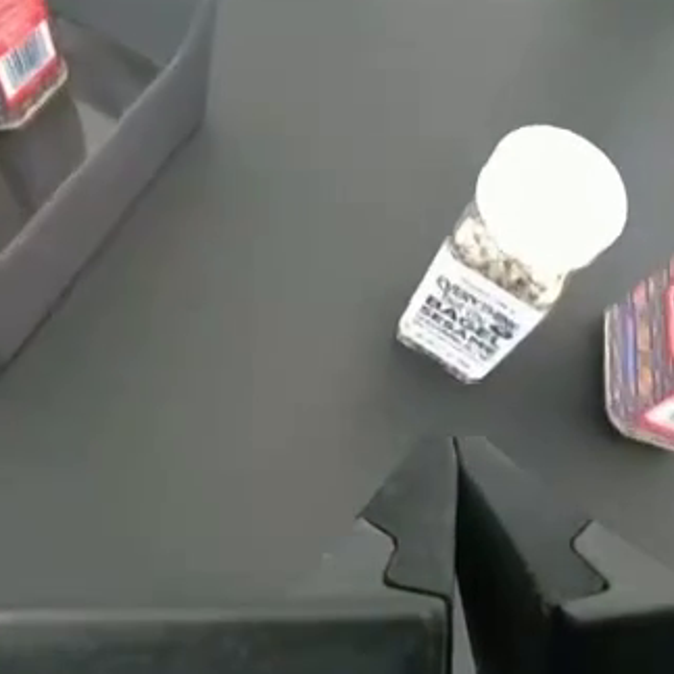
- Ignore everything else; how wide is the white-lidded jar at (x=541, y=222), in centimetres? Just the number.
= 3.8
